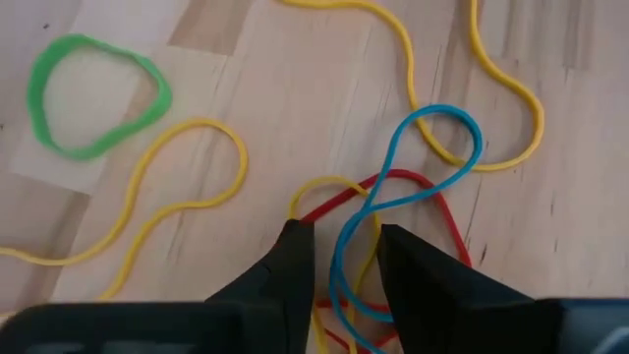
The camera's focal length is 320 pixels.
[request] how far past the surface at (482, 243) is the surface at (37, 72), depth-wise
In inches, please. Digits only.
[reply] 1.5
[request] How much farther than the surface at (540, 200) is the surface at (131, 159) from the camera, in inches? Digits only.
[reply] 0.9
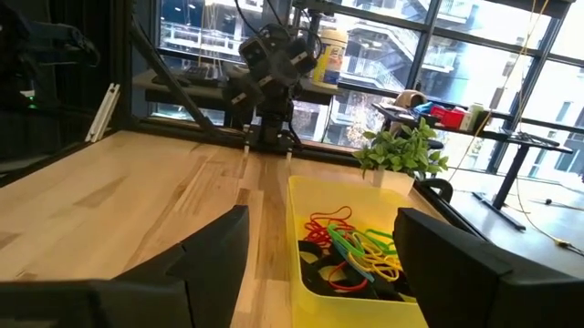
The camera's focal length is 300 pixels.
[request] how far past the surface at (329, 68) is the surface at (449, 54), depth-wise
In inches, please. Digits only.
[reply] 92.7
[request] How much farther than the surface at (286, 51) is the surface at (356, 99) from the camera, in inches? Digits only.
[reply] 115.2
